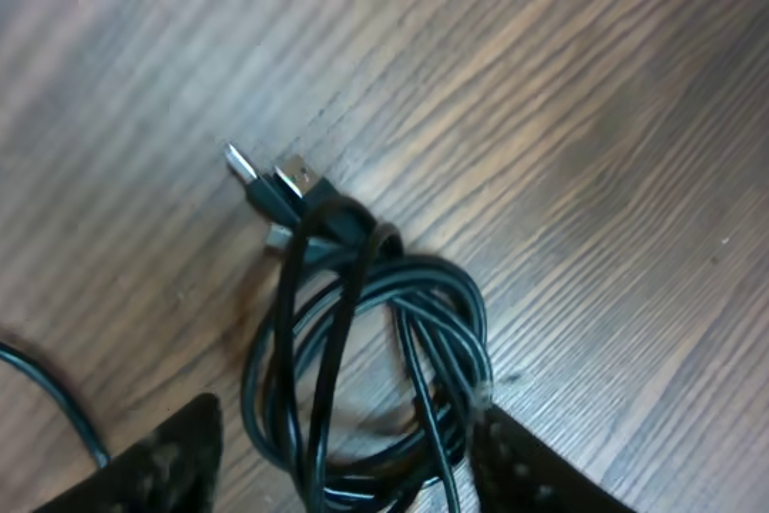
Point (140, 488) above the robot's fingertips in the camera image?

No

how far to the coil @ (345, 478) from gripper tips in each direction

Left: 0.2cm, down: 8.7cm, forward: 5.5cm

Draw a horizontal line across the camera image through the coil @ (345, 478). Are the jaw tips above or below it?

Above

